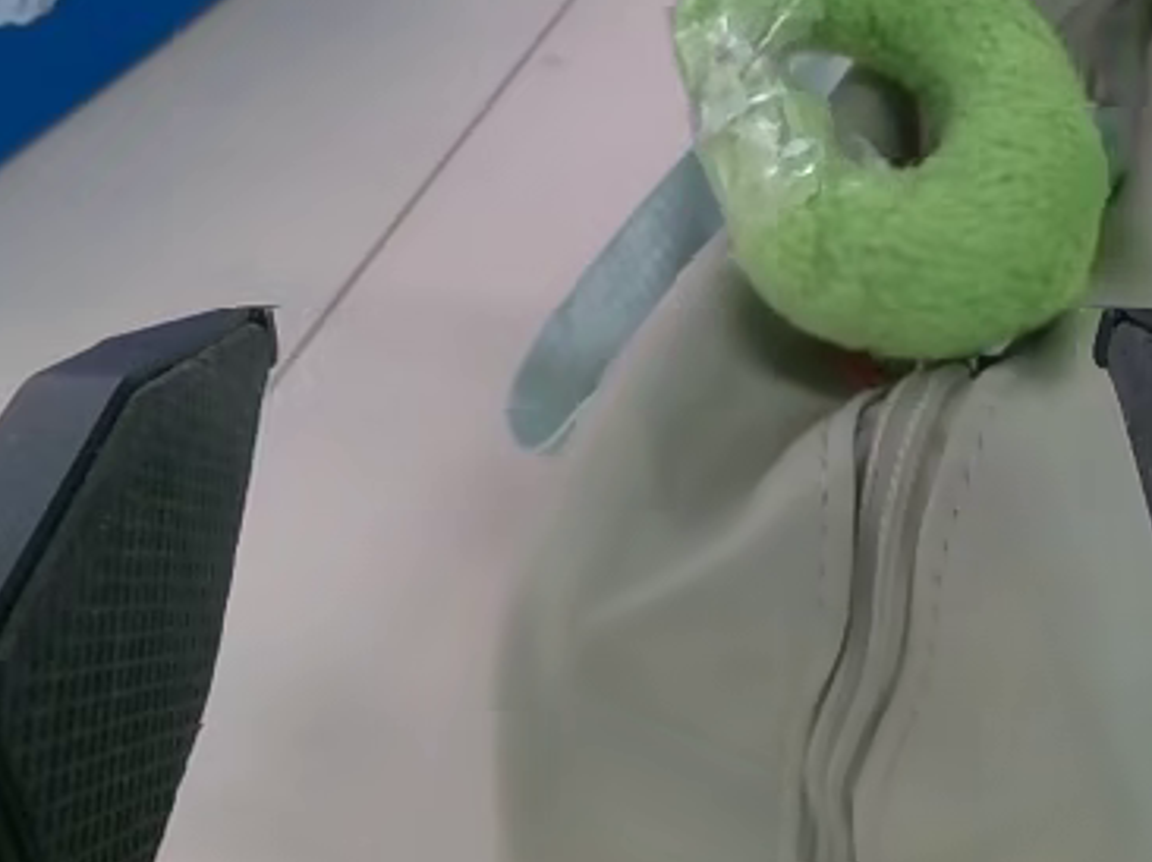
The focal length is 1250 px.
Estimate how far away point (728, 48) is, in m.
0.18
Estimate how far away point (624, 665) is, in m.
0.17
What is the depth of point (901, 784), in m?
0.16
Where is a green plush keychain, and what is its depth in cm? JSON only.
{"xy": [942, 256], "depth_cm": 15.4}
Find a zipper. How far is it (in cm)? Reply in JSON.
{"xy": [908, 423], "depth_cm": 15.4}
